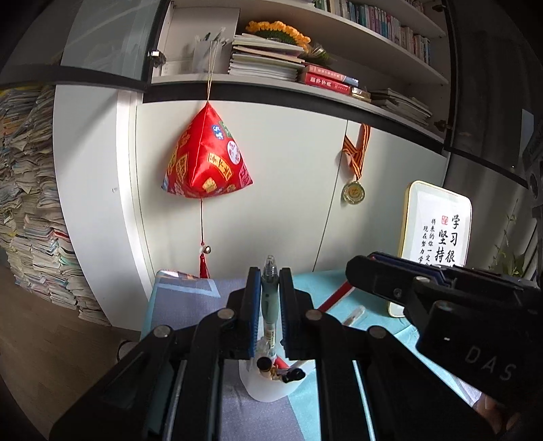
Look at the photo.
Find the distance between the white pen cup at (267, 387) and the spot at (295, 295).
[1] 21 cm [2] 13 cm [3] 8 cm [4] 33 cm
[2]
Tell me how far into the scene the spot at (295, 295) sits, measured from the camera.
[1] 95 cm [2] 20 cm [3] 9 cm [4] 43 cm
[3]
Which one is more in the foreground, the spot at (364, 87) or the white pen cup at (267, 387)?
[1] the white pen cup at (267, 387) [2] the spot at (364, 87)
[1]
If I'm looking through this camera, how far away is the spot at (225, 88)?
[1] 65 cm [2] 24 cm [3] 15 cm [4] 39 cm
[4]
